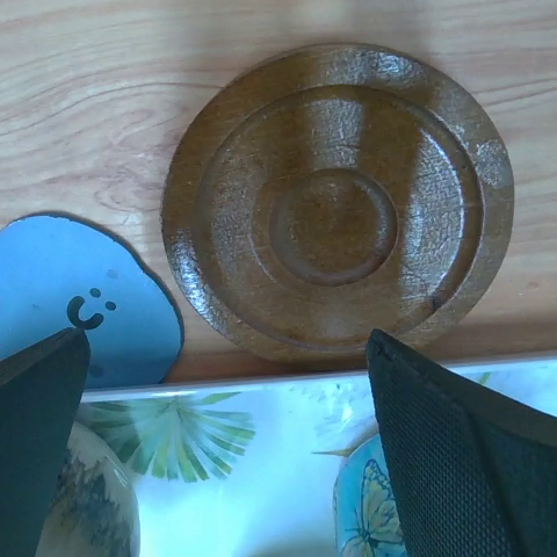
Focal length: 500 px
Operator: From the tips of the fingers, how far is it to the tray at <233, 449>?
[A] 8.4 centimetres
[B] 12.4 centimetres
Robot: [A]
Operator: Is the brown coaster at <337, 211> located at the right of the gripper, in this picture?
[A] Yes
[B] No
Robot: [A]
Operator: distance from camera to the grey-blue coaster at <63, 277>?
[A] 18.8 centimetres
[B] 12.1 centimetres
Robot: [A]
Operator: How deep is the brown coaster at <337, 211> relative to the fingertips, in the gripper's pointing direction?
[A] 12.9 centimetres
[B] 7.1 centimetres
[C] 3.9 centimetres
[D] 2.2 centimetres
Robot: [C]
Operator: lateral delta fingertips to the grey-blue coaster at <63, 277>
[A] right by 6.2 centimetres
[B] left by 6.2 centimetres
Robot: [B]
